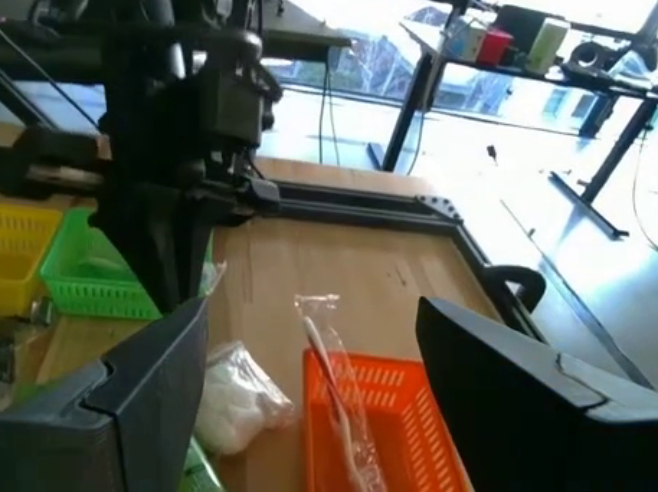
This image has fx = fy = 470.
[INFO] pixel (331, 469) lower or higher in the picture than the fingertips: Lower
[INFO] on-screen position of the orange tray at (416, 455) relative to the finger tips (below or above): Below
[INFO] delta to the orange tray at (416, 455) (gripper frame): Right: 10.2 cm; down: 24.5 cm; forward: 19.1 cm
